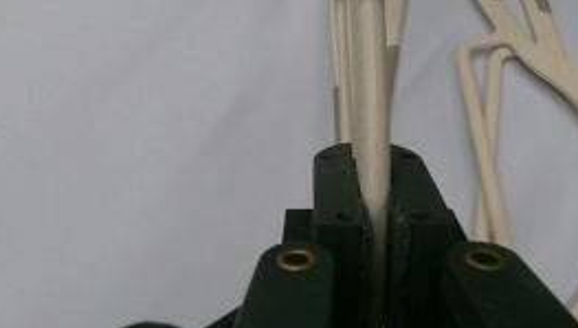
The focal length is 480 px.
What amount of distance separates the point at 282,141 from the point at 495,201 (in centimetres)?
10.3

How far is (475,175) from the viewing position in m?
0.206

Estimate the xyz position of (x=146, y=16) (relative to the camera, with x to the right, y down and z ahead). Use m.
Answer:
(-0.092, -0.096, 0.313)

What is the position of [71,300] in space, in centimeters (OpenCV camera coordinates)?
(-10.0, 6.3, 22.6)

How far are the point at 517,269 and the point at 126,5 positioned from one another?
31.7 cm

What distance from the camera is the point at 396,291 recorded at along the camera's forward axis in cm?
8.3

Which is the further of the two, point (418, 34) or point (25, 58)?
point (25, 58)

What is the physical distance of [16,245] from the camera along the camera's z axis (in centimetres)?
25.0

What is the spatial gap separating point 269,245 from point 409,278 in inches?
5.47

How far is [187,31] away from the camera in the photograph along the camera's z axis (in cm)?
29.7

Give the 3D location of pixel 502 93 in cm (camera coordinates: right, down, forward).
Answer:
(10.2, -3.4, 22.1)

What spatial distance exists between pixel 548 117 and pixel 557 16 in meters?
0.063

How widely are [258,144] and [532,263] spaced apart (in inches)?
5.34

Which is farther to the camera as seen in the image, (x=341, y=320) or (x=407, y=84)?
(x=407, y=84)

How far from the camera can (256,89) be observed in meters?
0.261

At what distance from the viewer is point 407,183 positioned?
91mm

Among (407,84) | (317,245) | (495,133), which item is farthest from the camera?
(407,84)

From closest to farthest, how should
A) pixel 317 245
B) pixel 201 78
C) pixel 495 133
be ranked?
pixel 317 245
pixel 495 133
pixel 201 78

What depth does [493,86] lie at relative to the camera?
0.727 ft

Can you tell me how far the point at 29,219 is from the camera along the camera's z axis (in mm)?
256

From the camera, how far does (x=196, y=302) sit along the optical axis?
21.0 cm

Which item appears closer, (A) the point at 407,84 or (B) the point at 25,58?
(A) the point at 407,84

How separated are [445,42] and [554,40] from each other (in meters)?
0.052
